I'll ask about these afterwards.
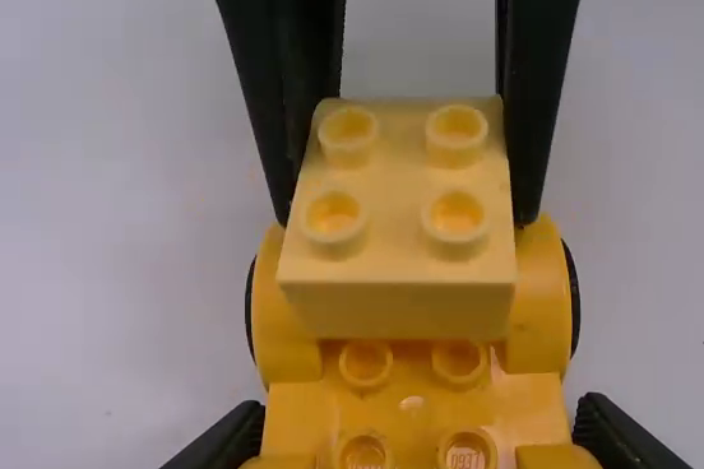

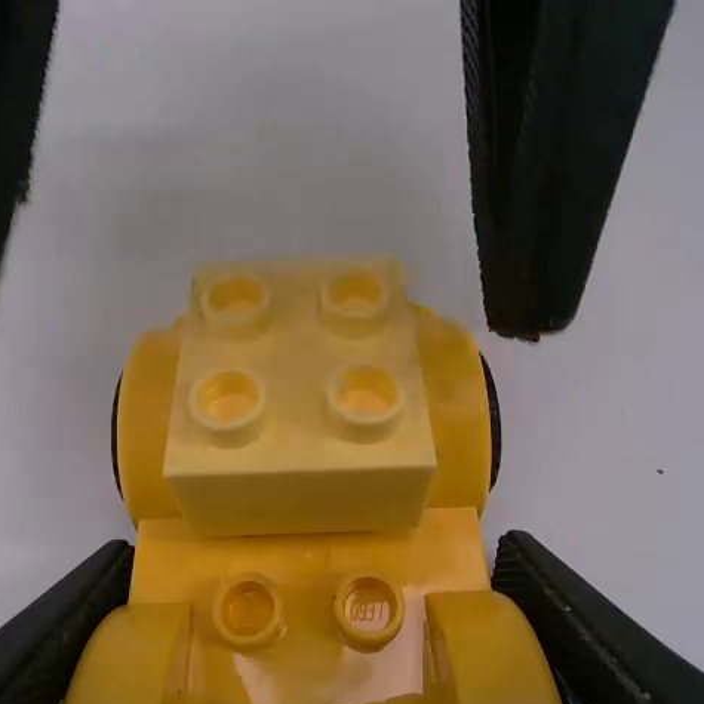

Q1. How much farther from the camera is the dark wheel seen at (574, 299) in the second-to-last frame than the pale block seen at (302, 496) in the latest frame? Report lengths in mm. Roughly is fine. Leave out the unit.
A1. 21

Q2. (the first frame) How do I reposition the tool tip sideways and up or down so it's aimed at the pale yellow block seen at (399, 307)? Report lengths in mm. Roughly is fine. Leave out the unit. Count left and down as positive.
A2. [3, -34]

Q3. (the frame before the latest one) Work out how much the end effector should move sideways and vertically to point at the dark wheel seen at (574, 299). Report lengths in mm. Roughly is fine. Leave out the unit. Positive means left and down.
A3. [-28, -24]

